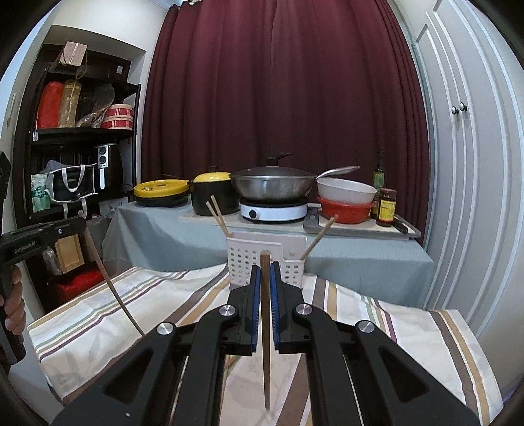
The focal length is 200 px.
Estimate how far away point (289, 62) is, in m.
0.860
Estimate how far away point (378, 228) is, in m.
0.599
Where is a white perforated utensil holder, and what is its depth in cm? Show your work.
Location: (244, 247)
Edge pixels: (227, 257), (304, 262)
Apparent size = √((304 − 227)² + (262 − 257)²) = 77 px
True size ≈ 18.3 cm
Distance = focal length × true size / apparent size = 200 × 18.3 / 77 = 47.5 cm
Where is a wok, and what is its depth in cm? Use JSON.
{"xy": [273, 183], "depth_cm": 61.9}
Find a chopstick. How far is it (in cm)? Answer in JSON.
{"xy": [333, 219], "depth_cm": 35.9}
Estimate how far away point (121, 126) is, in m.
0.905
